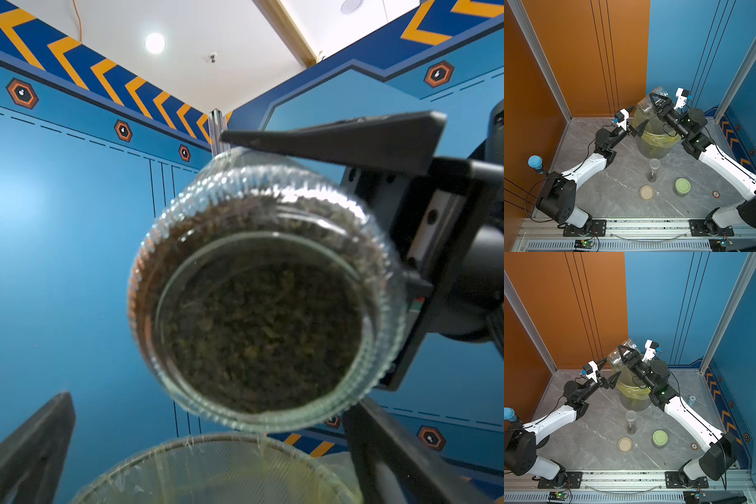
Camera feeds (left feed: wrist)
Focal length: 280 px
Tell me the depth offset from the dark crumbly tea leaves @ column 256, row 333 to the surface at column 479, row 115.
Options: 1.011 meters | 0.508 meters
0.508 meters

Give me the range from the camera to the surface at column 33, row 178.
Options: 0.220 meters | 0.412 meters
0.412 meters

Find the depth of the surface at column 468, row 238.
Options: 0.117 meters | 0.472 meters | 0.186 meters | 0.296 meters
0.117 meters

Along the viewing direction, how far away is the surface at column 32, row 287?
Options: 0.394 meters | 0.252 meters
0.394 meters

